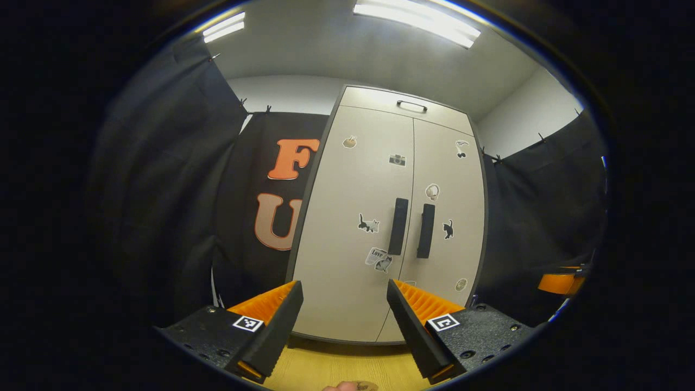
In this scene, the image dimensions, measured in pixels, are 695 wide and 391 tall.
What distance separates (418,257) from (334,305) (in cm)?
23.4

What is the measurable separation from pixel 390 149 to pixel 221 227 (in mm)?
862

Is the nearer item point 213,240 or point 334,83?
point 213,240

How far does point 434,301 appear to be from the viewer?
0.298 feet

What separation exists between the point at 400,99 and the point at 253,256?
3.440 feet

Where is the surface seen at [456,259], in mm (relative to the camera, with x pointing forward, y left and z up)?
(354, -281, -181)

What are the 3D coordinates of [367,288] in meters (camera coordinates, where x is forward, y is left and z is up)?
(0.349, -0.048, -0.237)

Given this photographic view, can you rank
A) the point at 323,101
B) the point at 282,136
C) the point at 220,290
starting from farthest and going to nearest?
the point at 323,101 → the point at 282,136 → the point at 220,290

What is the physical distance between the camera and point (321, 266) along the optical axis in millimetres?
362

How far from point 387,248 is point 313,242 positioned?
0.560ft

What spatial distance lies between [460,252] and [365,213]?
282mm

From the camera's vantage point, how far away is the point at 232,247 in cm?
73.1

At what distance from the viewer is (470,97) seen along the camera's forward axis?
46.46 inches

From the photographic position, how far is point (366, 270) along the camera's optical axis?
0.360 m

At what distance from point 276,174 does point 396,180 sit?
2.224 ft

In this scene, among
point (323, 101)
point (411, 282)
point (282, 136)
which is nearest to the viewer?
point (411, 282)

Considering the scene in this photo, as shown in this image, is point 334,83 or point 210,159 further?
point 334,83

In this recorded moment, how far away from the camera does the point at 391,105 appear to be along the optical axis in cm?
49.0

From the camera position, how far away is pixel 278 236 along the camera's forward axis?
2.633 feet

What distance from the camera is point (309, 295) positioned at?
1.132 feet

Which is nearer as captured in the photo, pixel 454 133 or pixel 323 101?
pixel 454 133

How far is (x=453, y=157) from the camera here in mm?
433

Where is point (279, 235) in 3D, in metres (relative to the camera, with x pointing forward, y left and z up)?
(0.803, 0.333, -0.217)
